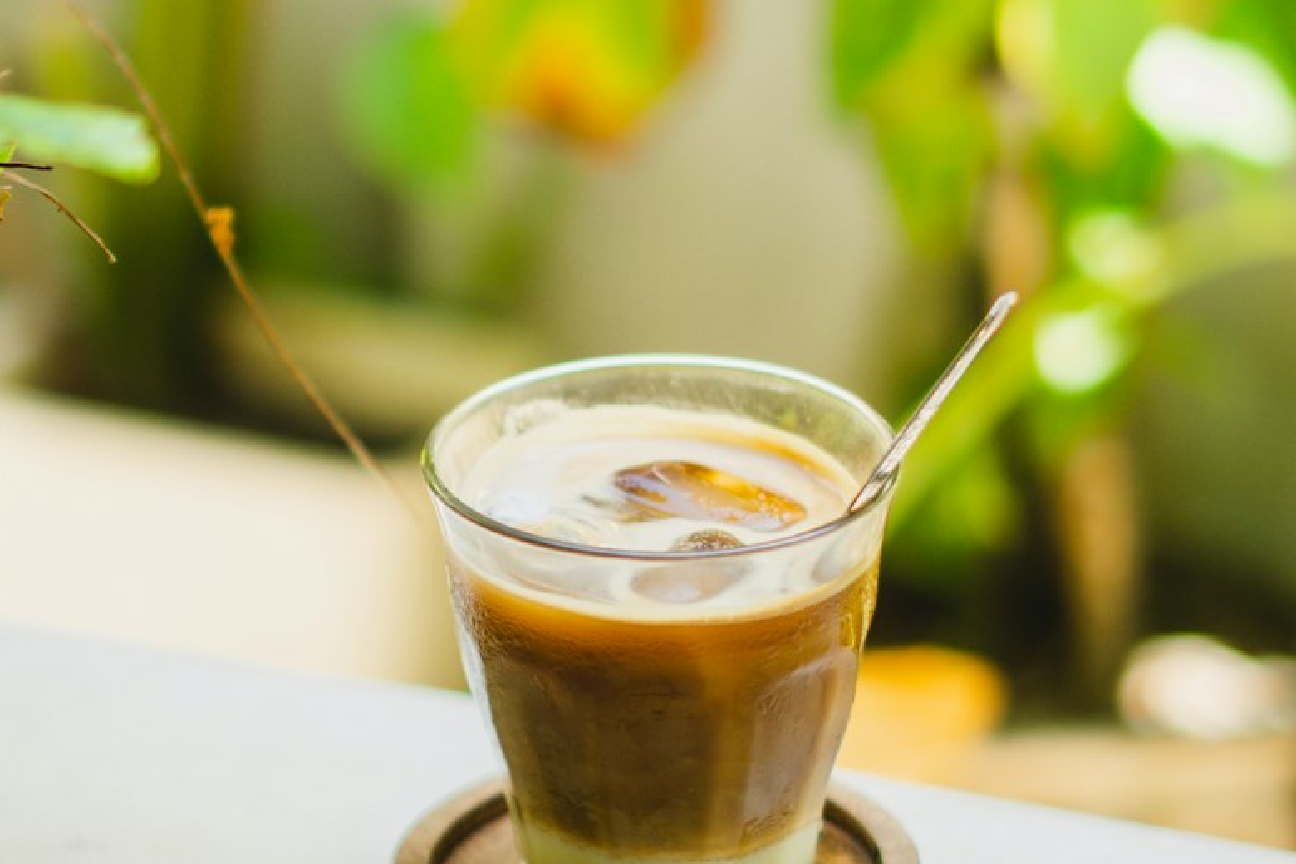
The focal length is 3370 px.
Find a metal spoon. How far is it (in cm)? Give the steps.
Location: (929, 406)
Endpoints: (846, 519), (1012, 294)
Size in pixels = √((1012 − 846)² + (519 − 294)²) = 280 px
Real size ≈ 5.1 cm
Depth = focal length × real size ÷ size in pixels = 3370 × 5.1 ÷ 280 = 61.4 cm
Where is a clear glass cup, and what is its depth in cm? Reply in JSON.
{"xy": [665, 675], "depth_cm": 60.4}
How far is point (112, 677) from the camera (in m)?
0.779
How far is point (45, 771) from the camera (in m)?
0.734
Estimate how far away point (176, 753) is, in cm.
74.3
